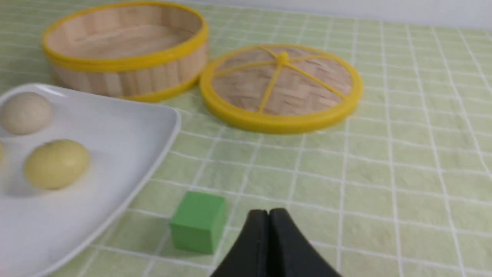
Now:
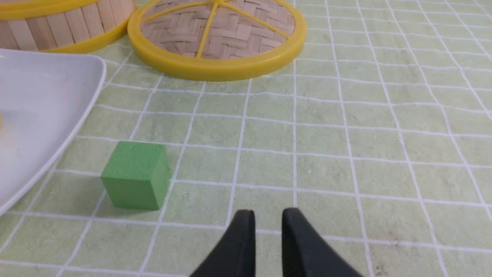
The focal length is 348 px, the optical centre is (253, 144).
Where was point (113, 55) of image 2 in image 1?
[185, 104]
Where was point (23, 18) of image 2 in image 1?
[116, 71]
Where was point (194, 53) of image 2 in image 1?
[256, 108]
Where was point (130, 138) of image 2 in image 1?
[193, 184]
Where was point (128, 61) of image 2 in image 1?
[197, 111]
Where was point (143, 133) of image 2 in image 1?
[204, 180]
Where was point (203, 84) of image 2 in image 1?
[261, 136]
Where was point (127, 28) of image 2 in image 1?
[199, 81]
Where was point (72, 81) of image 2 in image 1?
[149, 127]
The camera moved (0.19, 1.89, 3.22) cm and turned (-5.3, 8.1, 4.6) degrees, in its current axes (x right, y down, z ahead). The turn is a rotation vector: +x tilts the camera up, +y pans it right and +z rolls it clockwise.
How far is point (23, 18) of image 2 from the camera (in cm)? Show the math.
Match in image 1: (116, 71)
Lens distortion: small
With the camera's turn undone = (116, 71) rotated by (5.3, -8.1, -4.6) degrees = (44, 45)
Disparity in y = 45 − 18 = 27 px
Pixels from centre = 45 − 144 = -99 px
Depth = (focal length × move down − pixels from centre × move ahead) / disparity = (348 × 1.89 − (-99) × 3.22) / 27 = (657.72 − (-318.78)) / 27 = 976.5 / 27 = 36.2 cm
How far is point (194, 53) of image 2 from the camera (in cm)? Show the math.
Match in image 1: (256, 108)
Lens distortion: small
With the camera's turn undone = (256, 108) rotated by (5.3, -8.1, -4.6) degrees = (202, 76)
Disparity in y = 76 − 53 = 23 px
Pixels from centre = 76 − 144 = -68 px
Depth = (focal length × move down − pixels from centre × move ahead) / disparity = (348 × 1.89 − (-68) × 3.22) / 23 = (657.72 − (-218.96)) / 23 = 876.68 / 23 = 38.1 cm
